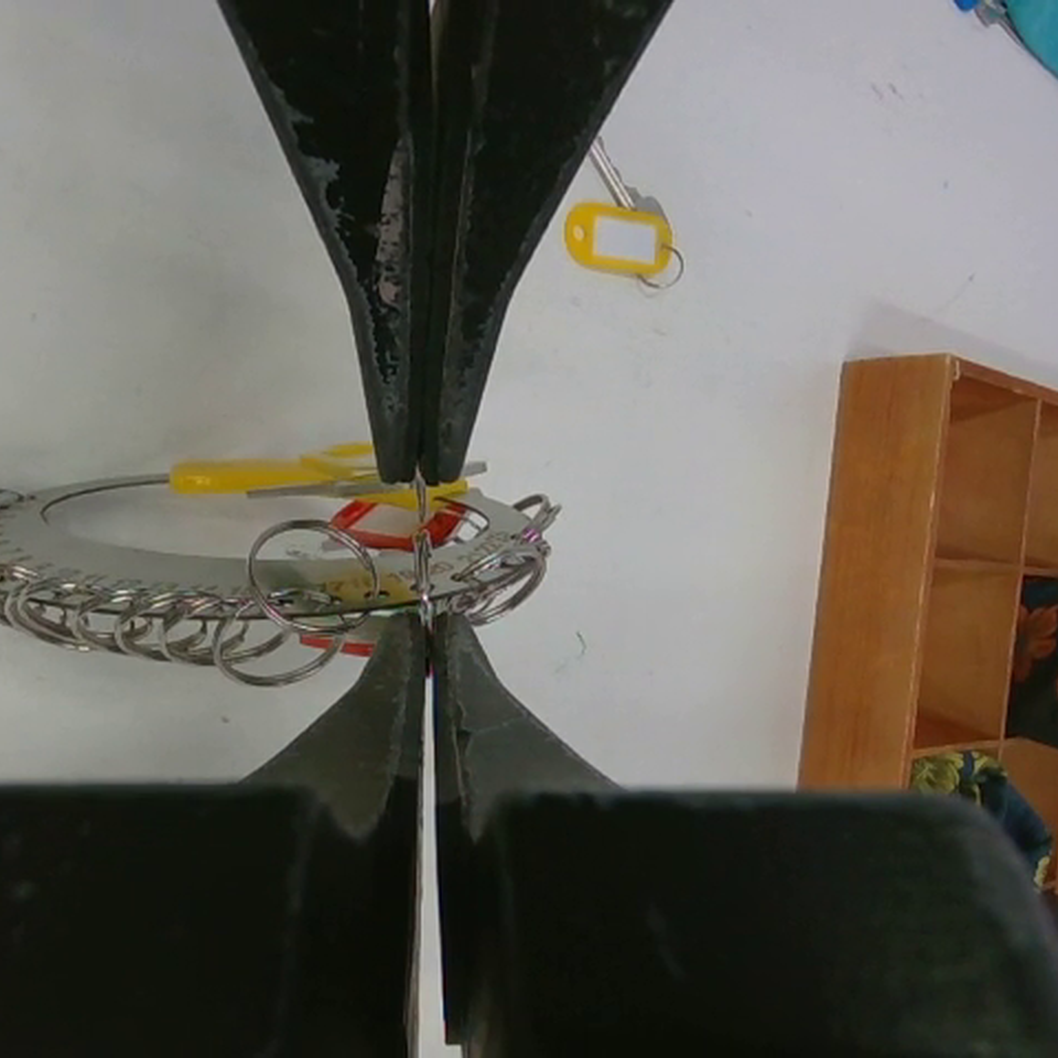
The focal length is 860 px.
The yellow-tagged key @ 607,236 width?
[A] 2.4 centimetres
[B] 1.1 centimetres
[A] 2.4 centimetres

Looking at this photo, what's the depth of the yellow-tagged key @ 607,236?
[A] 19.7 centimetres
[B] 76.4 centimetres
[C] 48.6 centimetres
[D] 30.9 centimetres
[D] 30.9 centimetres

